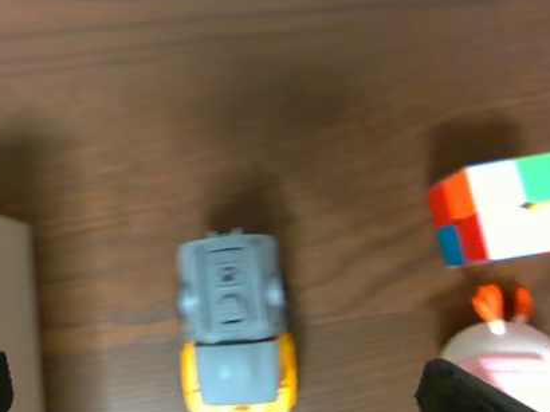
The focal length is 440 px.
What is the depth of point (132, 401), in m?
0.265
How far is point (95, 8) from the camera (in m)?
0.307
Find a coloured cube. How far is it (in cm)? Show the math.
Position in the image: (507, 212)
Edges: (500, 162), (516, 257)
Size in the image = √((516 − 500)² + (257 − 162)²) = 96 px
True size ≈ 4.9 cm
Distance = focal length × true size ÷ size in the image = 440 × 4.9 ÷ 96 = 22.5 cm
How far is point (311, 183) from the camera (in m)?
0.277
